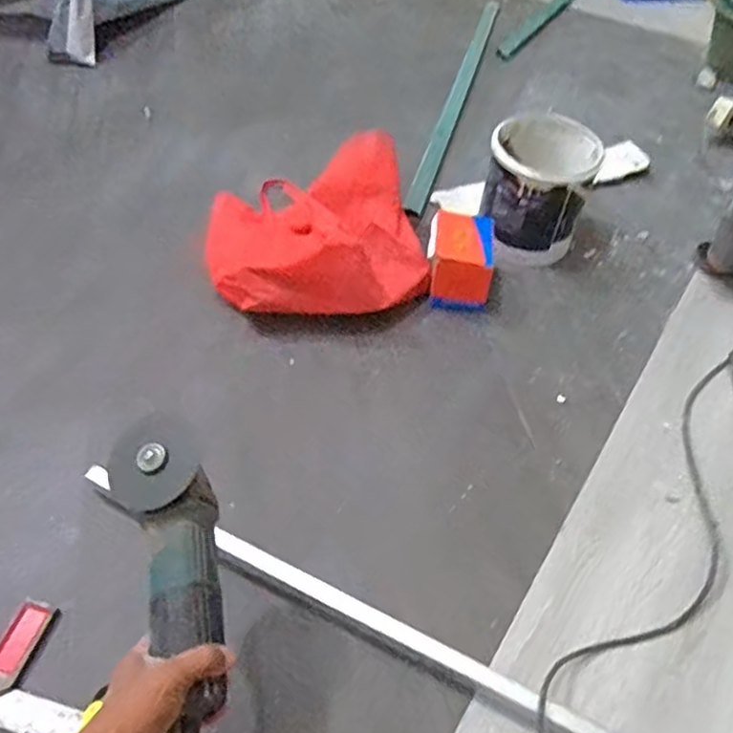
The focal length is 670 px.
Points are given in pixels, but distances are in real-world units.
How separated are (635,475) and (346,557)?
0.401m

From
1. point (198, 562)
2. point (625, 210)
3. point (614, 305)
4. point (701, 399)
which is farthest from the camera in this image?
point (625, 210)

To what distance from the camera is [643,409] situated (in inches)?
37.57

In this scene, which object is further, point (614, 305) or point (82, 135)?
point (82, 135)

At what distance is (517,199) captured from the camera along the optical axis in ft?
3.408

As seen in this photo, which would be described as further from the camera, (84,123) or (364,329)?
(84,123)

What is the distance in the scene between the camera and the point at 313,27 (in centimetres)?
162.1

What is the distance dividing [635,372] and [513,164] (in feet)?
1.210

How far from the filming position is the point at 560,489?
0.878 m

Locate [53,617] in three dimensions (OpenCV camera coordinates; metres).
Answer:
(-0.353, 0.284, 0.764)

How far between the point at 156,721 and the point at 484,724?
13.57 inches

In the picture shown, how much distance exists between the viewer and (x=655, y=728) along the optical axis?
68.6 cm

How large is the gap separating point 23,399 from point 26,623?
1.159 feet

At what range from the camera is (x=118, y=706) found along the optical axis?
524 mm

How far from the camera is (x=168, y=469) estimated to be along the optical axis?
0.842 metres

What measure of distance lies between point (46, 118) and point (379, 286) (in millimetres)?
995

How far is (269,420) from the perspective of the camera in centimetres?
96.1

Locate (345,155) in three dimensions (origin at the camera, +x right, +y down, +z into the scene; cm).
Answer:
(-3.3, -33.6, 105.9)

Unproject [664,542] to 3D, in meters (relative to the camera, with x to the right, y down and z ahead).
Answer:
(0.372, 0.219, 0.828)

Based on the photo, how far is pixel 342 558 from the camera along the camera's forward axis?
2.783 ft

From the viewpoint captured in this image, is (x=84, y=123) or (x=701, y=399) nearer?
(x=701, y=399)

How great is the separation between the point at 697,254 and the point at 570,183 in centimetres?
30.2

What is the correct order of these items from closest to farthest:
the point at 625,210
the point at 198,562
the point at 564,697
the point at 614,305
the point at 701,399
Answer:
the point at 198,562 → the point at 564,697 → the point at 701,399 → the point at 614,305 → the point at 625,210
